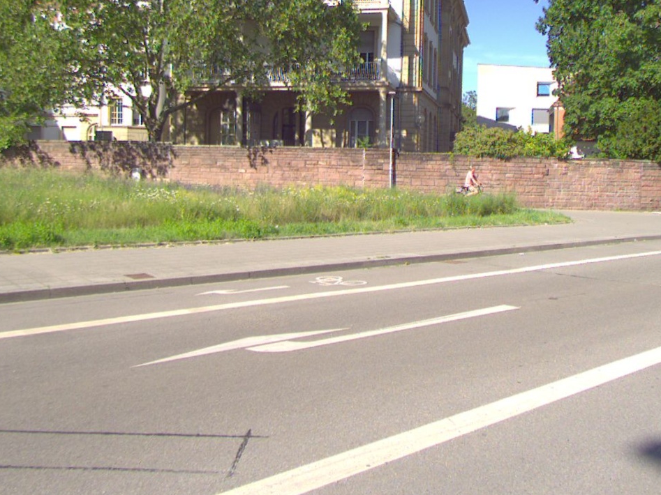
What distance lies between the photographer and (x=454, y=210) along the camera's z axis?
2089 cm

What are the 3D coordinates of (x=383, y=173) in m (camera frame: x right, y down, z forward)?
(2.31, -3.11, 29.97)

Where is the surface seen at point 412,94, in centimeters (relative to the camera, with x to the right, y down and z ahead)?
(504, -895, 4155)

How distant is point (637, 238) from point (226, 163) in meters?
18.3

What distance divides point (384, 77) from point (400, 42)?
3.87 meters

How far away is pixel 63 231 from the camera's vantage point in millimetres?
12429

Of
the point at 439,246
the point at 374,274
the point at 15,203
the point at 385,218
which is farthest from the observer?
the point at 385,218

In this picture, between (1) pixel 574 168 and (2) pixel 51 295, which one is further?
(1) pixel 574 168

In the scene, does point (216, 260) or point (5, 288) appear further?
point (216, 260)

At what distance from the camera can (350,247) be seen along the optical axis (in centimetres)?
1339

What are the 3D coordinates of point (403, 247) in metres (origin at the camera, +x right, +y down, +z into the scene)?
(1.45, -0.02, 13.92)

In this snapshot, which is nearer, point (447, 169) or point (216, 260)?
point (216, 260)

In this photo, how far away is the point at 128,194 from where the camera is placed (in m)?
16.5

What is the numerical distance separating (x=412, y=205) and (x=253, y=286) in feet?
36.0

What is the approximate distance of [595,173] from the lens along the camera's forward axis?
101ft

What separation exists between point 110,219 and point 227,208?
8.94ft

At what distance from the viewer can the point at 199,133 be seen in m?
45.3

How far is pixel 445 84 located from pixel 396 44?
11.6 m

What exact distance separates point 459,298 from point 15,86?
25.4m

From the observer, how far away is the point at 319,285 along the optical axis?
32.5 ft

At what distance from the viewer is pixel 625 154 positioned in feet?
127

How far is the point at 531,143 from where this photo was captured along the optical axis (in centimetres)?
3006

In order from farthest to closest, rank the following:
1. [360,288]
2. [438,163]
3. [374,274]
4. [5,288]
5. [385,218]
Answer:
[438,163]
[385,218]
[374,274]
[360,288]
[5,288]
